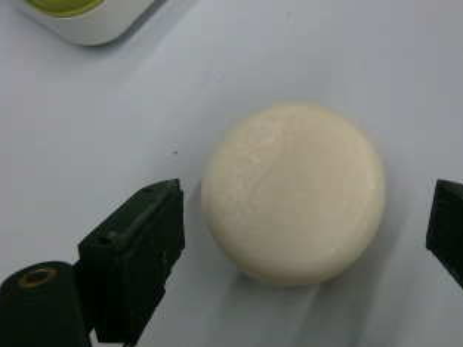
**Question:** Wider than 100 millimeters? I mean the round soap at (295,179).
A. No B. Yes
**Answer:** A. No

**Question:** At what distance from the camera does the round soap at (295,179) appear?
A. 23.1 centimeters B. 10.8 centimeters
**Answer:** B. 10.8 centimeters

